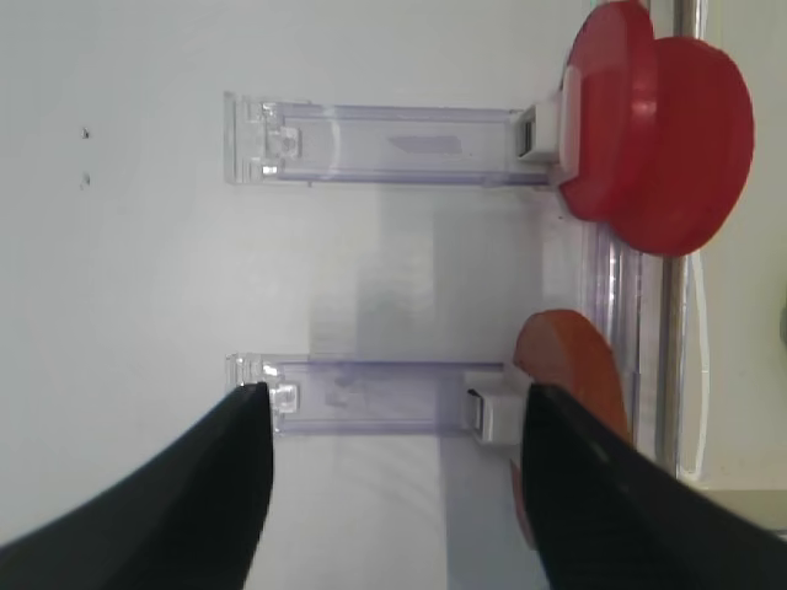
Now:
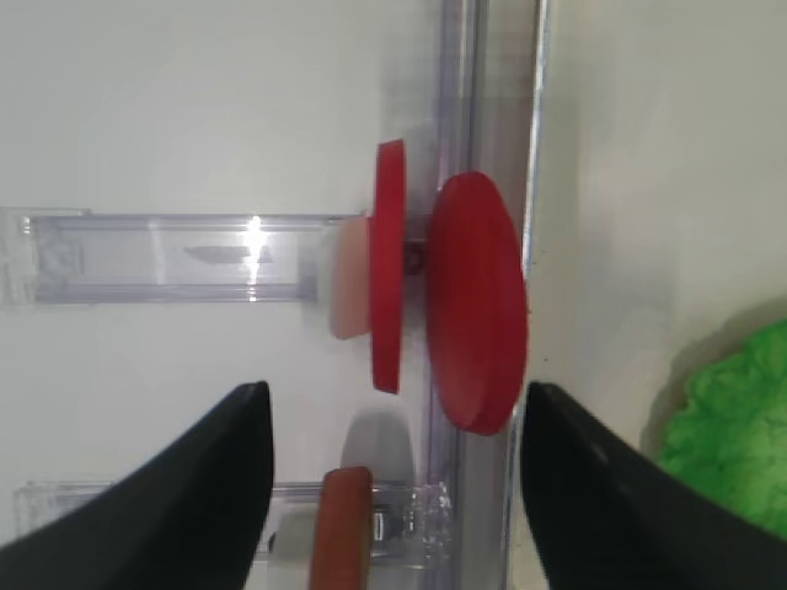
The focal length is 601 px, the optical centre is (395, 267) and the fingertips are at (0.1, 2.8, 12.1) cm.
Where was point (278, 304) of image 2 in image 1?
[465, 189]
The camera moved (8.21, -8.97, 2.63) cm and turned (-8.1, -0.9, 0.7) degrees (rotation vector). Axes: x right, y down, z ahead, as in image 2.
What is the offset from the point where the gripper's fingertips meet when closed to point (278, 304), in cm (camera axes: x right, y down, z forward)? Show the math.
In image 1: (465, 189)
Lens distortion: small
Without the rotation = (465, 189) rotated by (8.1, 0.9, -0.7) degrees = (475, 99)
Parallax in y = 99 - 304 = -205 px
Pixels from centre = 99 - 267 = -168 px
Depth = (focal length · move down - pixels from centre · move ahead) / parallax = (601 · (-8.97) - (-168) · 2.63) / (-205) = (-5390.97 - (-441.84)) / (-205) = -4949.13 / (-205) = 24.1 cm
Right of the camera = (x - centre x) · depth / focal length = (278 - 395) · 24.1 / 601 = -4.7 cm
Down from the camera = (y - centre y) · depth / focal length = (304 - 267) · 24.1 / 601 = 1.5 cm
Offset = (right, down, depth) - fingertips = (-4.7, 1.5, 24.1) - (0.1, 2.8, 12.1) = (-4.8, -1.3, 12.0) cm
Would closing now pinch that exact spot? no
